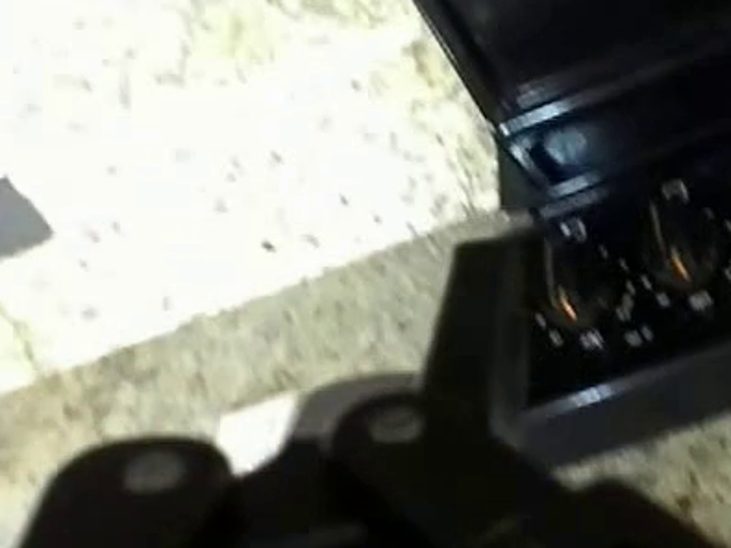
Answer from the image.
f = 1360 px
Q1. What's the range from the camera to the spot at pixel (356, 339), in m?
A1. About 1.119 m

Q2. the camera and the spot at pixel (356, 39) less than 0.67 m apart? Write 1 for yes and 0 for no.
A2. 0

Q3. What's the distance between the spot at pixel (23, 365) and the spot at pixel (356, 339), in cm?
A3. About 34.0 cm

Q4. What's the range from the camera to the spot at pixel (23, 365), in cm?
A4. About 129.8 cm

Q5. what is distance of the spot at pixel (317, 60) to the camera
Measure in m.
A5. About 1.076 m

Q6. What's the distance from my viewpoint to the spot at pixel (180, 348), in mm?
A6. About 1235 mm

